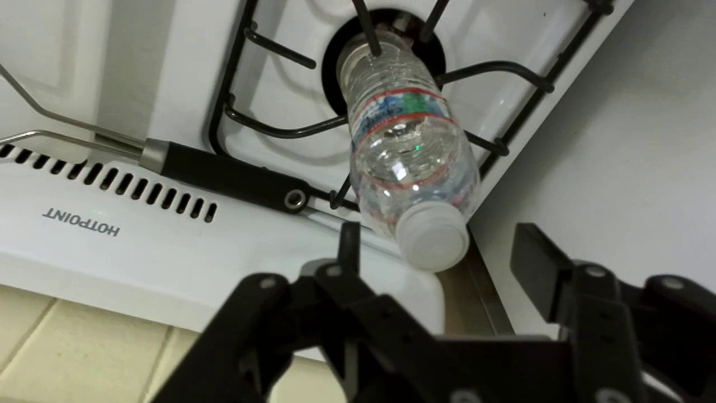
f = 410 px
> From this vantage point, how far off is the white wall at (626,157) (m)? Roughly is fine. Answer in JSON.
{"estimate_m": 0.33}
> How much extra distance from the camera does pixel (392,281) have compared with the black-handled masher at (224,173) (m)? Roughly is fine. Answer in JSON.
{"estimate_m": 0.06}
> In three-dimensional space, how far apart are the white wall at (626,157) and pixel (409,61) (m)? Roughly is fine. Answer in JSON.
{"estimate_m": 0.19}
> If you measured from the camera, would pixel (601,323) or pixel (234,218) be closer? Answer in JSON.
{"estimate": "pixel (601,323)"}
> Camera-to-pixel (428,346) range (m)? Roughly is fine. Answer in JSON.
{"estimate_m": 0.08}
